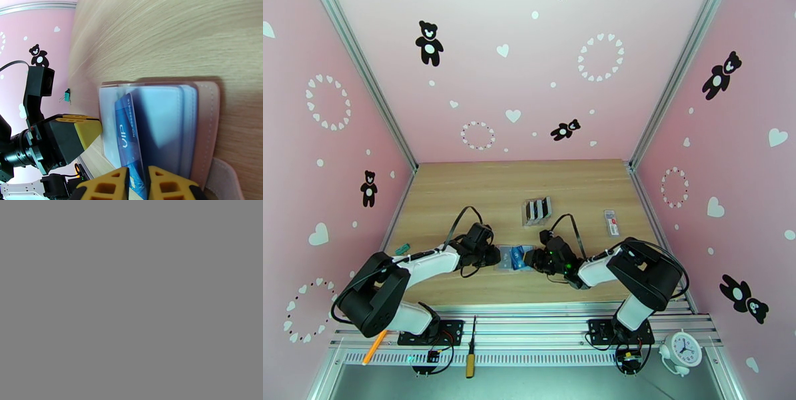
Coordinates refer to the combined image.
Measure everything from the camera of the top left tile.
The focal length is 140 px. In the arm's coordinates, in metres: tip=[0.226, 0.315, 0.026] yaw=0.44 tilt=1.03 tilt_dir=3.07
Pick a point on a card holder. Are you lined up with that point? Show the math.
Card holder: at (206, 132)
Spot straight below the gripper: (155, 165)
Offset right in the picture ≈ 0.037 m
Offset up in the picture ≈ 0.034 m
Picture right, in the arm's axes = (cos(yaw), sin(yaw)) = (cos(0.44), sin(0.44)) = (0.905, 0.426)
Picture up, in the arm's axes = (-sin(yaw), cos(yaw)) = (-0.426, 0.905)
Move = offset right × picture right + offset up × picture up = 0.037 × (0.905, 0.426) + 0.034 × (-0.426, 0.905) = (0.019, 0.047) m
Target = tip + move = (0.226, 0.315) + (0.019, 0.047) = (0.245, 0.362) m
Length of the move = √(0.019² + 0.047²) = 0.051 m
Lined up (within 0.02 m)? 0.051 ≥ 0.02, so no
